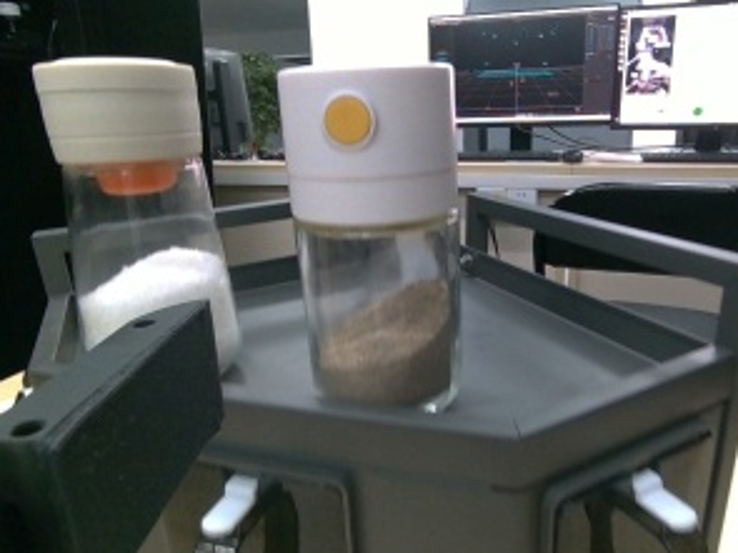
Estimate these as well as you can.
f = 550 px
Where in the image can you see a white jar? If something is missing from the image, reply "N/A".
x=138, y=233
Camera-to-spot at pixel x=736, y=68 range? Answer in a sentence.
The camera is separated from the spot at pixel x=736, y=68 by 1430 millimeters.
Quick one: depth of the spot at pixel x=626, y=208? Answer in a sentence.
The picture puts the spot at pixel x=626, y=208 at a depth of 889 millimeters.
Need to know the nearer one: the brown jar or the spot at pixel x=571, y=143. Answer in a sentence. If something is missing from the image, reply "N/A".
Of the two, the brown jar and the spot at pixel x=571, y=143, the one nearest the camera is the brown jar.
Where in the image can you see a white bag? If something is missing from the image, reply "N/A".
N/A
